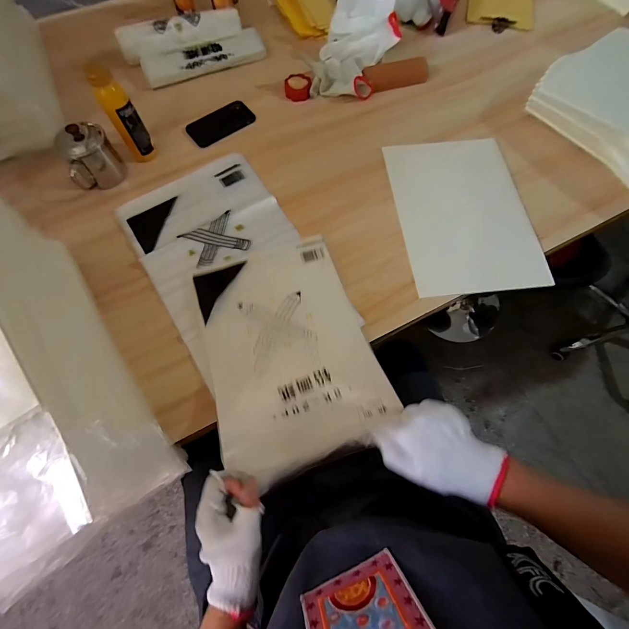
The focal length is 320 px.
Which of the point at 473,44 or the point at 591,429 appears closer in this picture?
the point at 473,44

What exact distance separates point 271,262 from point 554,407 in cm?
128.7

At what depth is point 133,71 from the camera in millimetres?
789

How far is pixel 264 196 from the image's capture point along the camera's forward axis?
0.66m

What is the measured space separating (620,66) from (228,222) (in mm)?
791

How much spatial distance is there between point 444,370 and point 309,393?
969mm

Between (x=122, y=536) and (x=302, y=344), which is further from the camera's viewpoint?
(x=122, y=536)

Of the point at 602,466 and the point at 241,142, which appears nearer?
the point at 241,142

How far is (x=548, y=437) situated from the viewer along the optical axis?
1.24 meters

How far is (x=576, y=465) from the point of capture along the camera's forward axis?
121.7cm

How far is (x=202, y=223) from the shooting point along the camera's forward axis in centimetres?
63.8

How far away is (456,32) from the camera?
2.736ft

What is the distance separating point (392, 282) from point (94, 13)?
104.0cm

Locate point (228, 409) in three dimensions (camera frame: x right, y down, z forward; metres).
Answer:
(-0.126, 0.139, 0.470)

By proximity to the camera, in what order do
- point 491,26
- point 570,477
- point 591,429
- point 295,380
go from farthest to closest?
1. point 591,429
2. point 570,477
3. point 491,26
4. point 295,380

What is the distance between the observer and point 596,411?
1.35 meters

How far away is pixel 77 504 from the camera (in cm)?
21.4

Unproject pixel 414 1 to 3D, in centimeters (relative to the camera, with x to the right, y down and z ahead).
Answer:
(25.1, -78.4, 80.5)

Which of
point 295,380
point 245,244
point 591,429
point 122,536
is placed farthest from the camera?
point 591,429

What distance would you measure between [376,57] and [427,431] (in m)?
0.84

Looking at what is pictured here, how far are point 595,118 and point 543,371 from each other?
38.42 inches

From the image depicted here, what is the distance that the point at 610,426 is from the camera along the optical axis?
52.42 inches

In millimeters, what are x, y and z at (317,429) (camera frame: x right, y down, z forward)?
(4, 163, 454)
